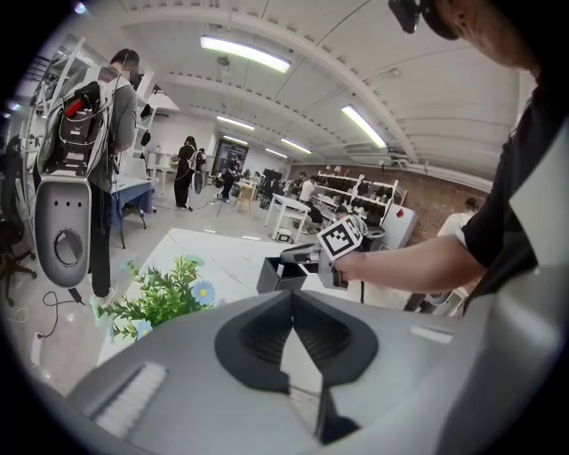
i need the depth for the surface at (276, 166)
519 cm
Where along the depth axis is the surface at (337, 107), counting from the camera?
205 cm
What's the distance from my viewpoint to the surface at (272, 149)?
491 cm
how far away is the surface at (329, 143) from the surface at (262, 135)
258 cm
